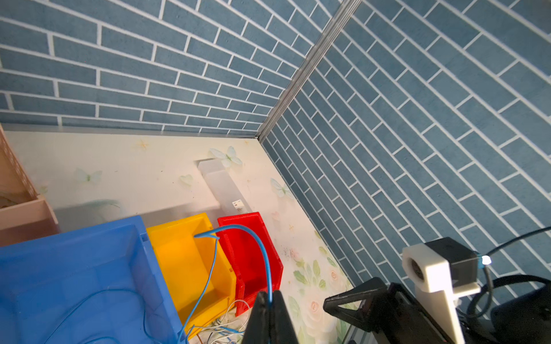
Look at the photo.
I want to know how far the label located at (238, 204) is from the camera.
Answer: 53.5 cm
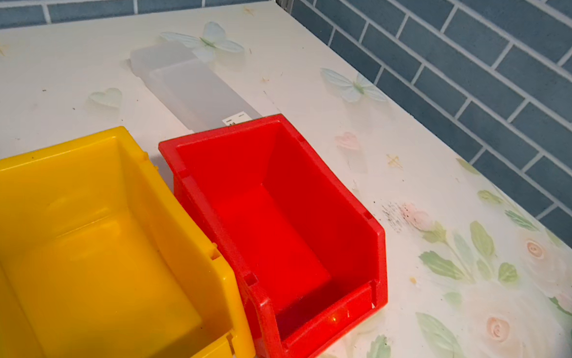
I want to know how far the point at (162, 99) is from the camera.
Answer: 39.0 cm
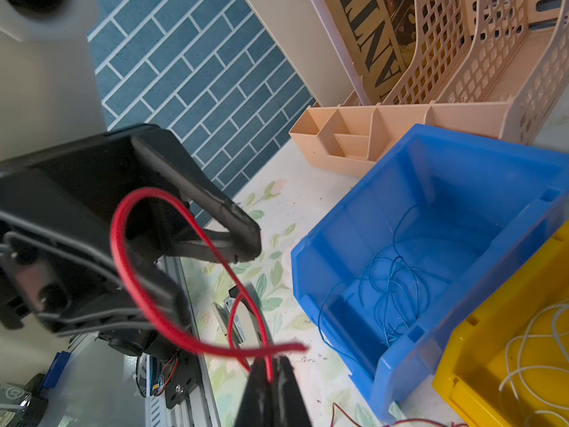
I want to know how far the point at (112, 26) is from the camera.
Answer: 49.8 cm
